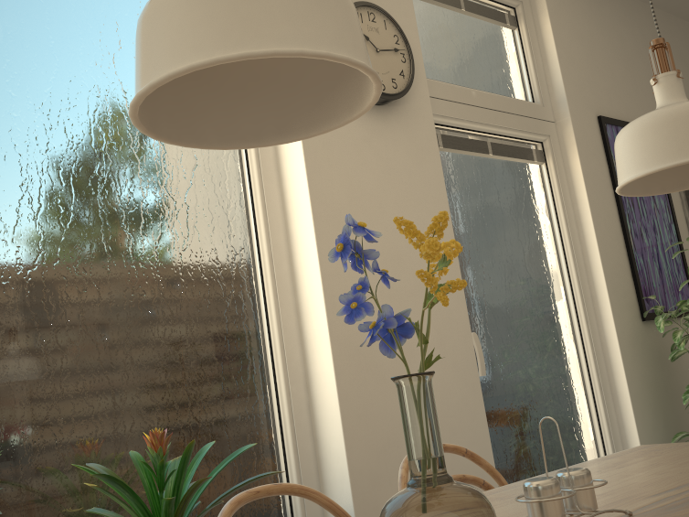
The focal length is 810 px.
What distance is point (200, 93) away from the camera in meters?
0.82

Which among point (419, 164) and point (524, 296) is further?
point (524, 296)

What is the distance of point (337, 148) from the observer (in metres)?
2.68

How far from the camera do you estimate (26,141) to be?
2.16 metres

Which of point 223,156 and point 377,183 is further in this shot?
point 377,183

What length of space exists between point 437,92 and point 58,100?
61.4 inches

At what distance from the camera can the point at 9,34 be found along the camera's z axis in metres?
2.19

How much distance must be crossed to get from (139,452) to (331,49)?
1.75 m

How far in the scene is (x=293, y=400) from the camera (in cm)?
251

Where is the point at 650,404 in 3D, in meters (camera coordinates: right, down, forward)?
(1.35, 0.65, 3.62)

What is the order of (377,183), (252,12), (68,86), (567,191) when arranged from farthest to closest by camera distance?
(567,191) > (377,183) > (68,86) > (252,12)

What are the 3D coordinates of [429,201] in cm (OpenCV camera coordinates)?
(31, -21, 293)

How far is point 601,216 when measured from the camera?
3723 millimetres

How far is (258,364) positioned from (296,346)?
141mm

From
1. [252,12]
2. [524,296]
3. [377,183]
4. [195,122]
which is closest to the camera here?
[252,12]

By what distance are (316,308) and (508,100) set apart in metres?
1.59

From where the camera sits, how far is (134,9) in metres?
2.48

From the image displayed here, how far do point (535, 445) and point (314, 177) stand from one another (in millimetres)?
1446

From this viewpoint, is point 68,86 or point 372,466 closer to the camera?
point 68,86

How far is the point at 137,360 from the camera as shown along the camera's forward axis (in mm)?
2232

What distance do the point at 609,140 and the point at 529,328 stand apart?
1.13 meters

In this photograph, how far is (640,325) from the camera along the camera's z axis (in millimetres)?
3726

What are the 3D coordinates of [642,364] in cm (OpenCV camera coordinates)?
(134, 47, 366)
